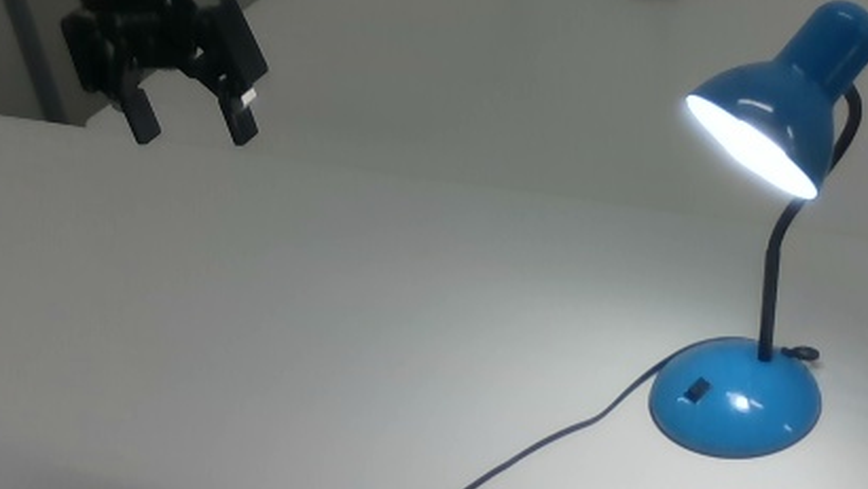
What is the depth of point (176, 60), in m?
0.874
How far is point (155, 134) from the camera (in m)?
0.959
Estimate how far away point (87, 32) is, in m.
0.914
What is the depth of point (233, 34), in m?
0.862
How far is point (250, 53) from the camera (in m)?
0.875
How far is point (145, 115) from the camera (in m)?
0.948
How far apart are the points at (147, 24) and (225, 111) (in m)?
0.078
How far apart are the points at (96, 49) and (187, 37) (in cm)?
9.6
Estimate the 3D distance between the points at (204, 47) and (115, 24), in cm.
6.2
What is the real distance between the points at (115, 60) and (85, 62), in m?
0.035
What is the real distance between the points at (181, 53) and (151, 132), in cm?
10.3
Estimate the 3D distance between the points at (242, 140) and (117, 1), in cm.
12.8
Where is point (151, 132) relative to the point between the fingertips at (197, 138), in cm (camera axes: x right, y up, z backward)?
-3.9, 0.6, -1.9
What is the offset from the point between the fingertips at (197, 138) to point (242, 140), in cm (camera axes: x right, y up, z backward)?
3.8, -0.4, 3.1
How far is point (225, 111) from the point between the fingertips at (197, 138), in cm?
5.5
